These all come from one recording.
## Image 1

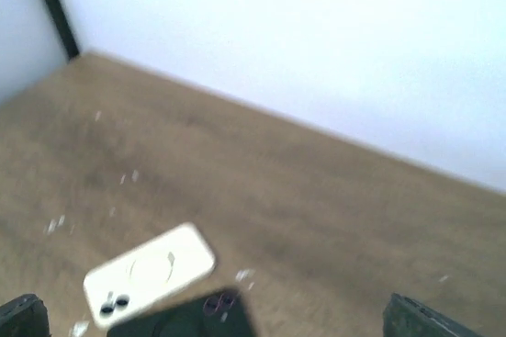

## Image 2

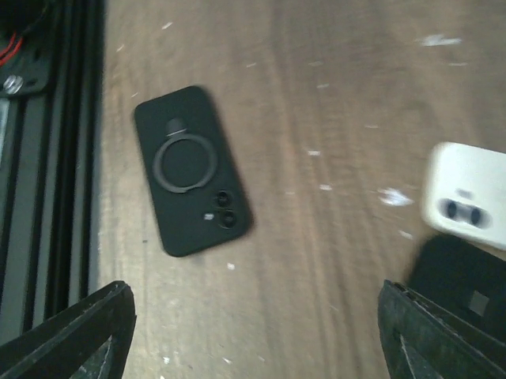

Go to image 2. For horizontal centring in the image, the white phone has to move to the left.
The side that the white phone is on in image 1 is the left.
